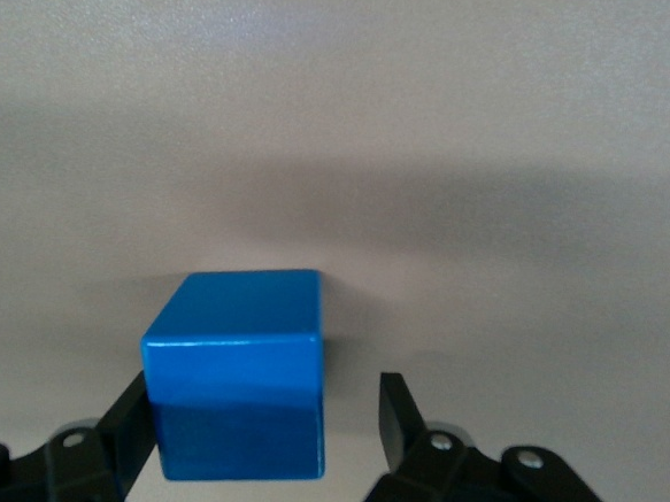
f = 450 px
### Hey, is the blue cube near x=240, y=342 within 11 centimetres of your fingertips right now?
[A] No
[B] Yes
B

